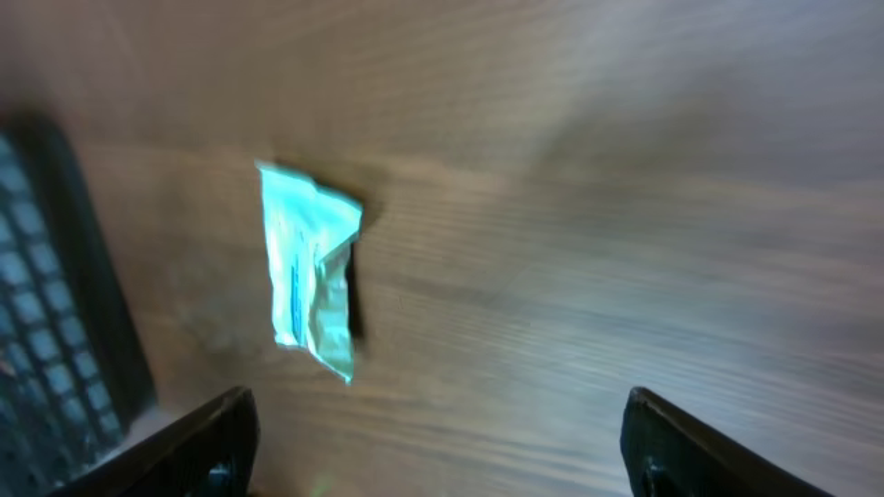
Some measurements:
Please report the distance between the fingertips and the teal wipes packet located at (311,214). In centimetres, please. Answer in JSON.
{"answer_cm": 18.2}
